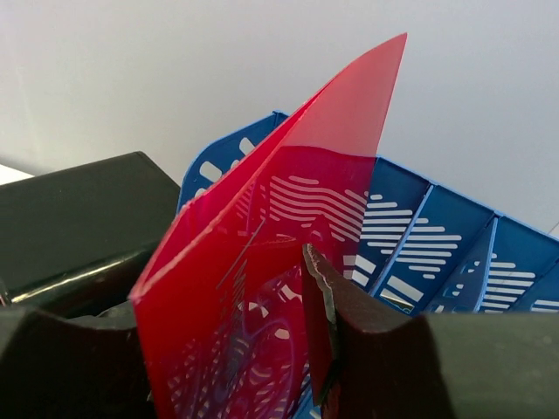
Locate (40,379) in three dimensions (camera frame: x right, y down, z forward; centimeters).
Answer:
(-2.7, 1.8, 3.8)

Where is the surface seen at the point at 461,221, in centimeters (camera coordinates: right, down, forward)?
(15.1, 0.5, 28.2)

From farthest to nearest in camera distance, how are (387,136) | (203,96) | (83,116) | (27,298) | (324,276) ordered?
(83,116), (203,96), (387,136), (27,298), (324,276)

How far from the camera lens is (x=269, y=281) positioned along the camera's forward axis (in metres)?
0.137

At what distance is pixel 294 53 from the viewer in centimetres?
41.4

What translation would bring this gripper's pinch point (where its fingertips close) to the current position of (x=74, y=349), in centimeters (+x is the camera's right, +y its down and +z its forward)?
(-2.0, 0.1, -10.6)

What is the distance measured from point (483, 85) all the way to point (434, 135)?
0.074 metres

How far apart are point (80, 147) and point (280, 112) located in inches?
17.53

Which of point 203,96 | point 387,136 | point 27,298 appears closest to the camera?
point 27,298

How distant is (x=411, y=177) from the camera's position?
29.0 cm

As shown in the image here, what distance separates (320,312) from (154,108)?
0.503 m

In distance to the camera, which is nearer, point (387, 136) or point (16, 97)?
point (387, 136)

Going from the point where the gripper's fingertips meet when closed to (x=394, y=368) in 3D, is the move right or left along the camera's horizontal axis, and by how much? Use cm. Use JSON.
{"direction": "right", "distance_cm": 2.0}

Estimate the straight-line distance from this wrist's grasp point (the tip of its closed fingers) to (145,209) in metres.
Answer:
0.251

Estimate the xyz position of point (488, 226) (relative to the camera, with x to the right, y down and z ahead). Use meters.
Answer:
(0.165, 0.009, 0.268)

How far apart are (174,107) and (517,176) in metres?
0.474

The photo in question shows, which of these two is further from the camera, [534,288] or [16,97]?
[16,97]

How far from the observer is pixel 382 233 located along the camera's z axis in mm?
330

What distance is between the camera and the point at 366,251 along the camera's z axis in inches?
13.69

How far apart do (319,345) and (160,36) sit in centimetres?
47.6

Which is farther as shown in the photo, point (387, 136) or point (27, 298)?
point (387, 136)

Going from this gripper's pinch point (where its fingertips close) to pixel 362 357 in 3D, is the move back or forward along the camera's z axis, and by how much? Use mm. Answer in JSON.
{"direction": "back", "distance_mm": 101}

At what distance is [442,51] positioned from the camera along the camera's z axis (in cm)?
37.2

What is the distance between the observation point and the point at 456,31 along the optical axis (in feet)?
1.174

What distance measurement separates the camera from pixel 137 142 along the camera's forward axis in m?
0.554

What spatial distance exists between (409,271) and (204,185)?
0.689 feet

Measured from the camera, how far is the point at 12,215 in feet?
1.049
